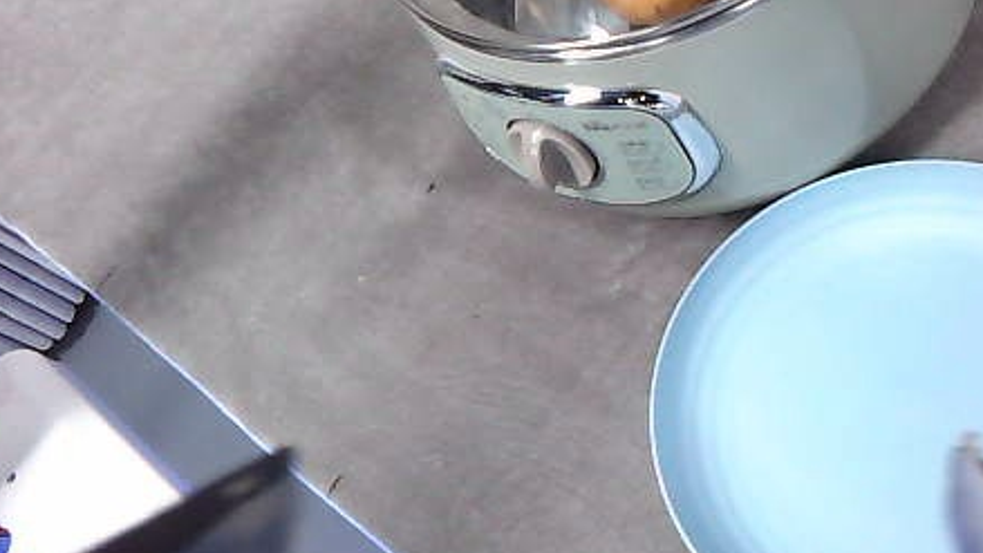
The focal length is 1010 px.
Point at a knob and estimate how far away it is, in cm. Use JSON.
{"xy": [556, 160], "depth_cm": 40.1}
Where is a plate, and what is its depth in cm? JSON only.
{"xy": [910, 305], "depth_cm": 41.1}
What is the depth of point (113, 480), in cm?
53.0
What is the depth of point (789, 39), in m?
0.356
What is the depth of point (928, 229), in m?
0.419
